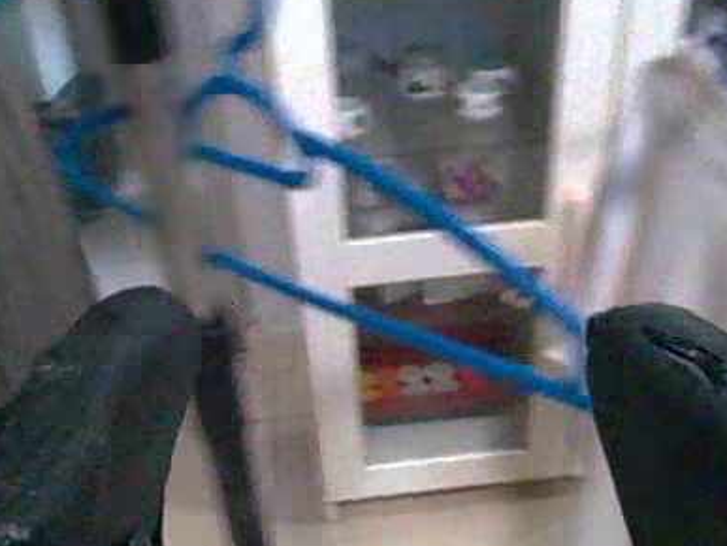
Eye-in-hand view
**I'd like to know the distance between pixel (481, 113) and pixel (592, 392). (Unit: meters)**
0.79 metres

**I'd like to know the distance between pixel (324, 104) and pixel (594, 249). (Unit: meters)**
0.38 metres

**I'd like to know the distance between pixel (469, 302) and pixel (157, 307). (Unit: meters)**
0.89 metres

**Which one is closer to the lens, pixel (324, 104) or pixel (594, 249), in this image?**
pixel (594, 249)

